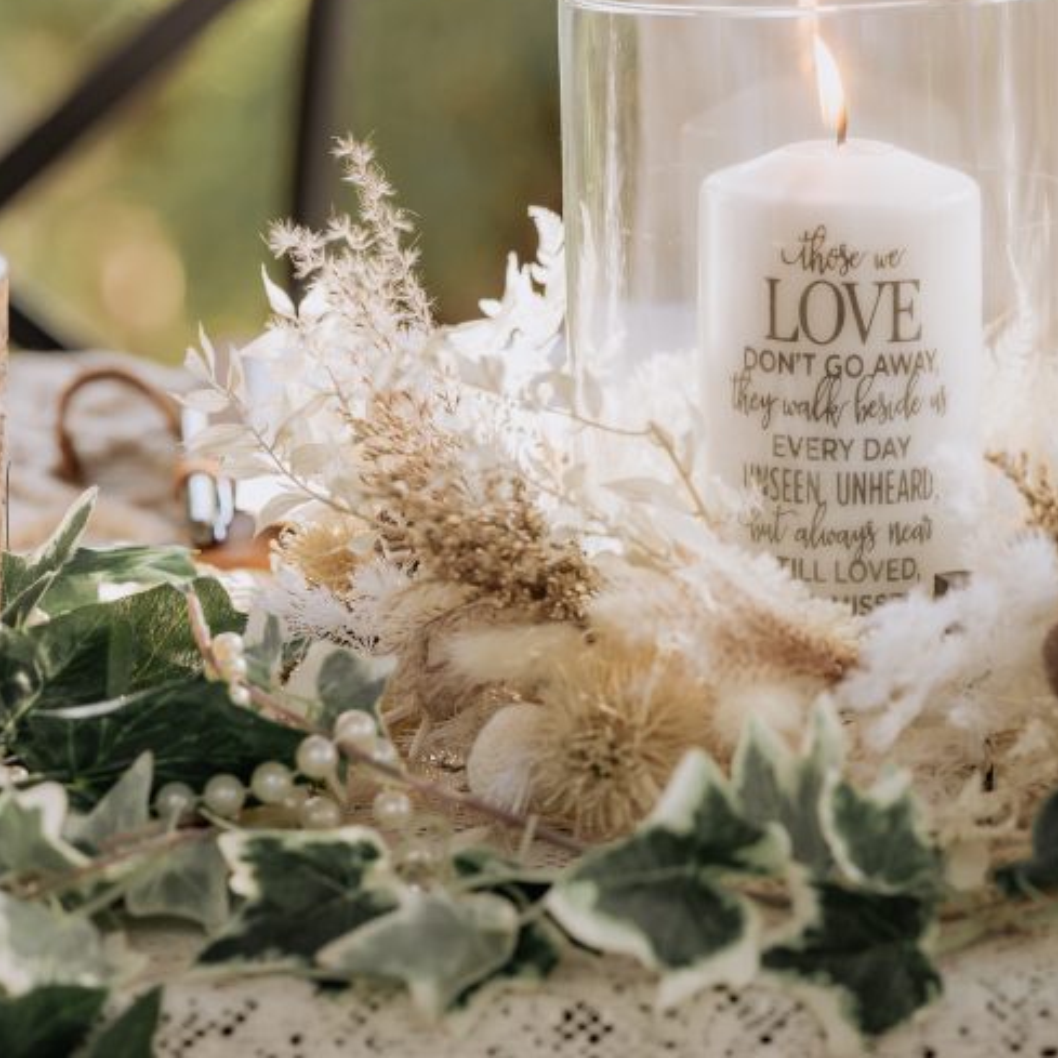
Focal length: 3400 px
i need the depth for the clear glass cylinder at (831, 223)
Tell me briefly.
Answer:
The depth is 81.8 cm.
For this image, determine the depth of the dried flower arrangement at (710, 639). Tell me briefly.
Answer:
The dried flower arrangement at (710, 639) sits about 78.8 cm away.
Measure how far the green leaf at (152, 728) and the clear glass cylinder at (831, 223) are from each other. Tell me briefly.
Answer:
About 20.0 cm apart.
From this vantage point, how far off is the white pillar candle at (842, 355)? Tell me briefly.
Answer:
Estimated at 82.4 cm.
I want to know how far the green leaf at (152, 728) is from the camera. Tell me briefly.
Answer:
79.1 cm or so.
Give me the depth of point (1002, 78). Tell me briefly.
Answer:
I'd say 85.7 cm.
